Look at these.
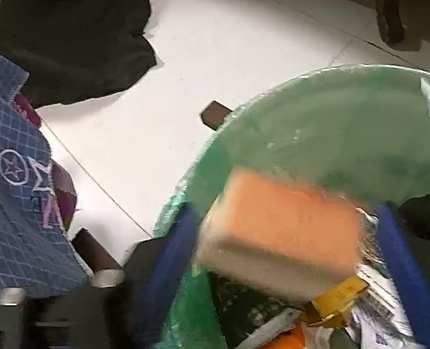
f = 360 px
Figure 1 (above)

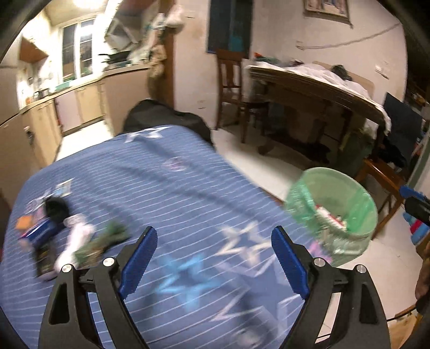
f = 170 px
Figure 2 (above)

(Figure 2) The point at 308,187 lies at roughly 0.416 m from the camera.
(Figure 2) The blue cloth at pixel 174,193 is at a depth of 0.250 m.
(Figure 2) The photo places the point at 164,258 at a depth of 0.167 m.
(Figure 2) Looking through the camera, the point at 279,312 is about 0.120 m away.
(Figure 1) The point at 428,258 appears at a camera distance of 0.080 m.
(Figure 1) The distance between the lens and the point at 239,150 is 0.210 m.
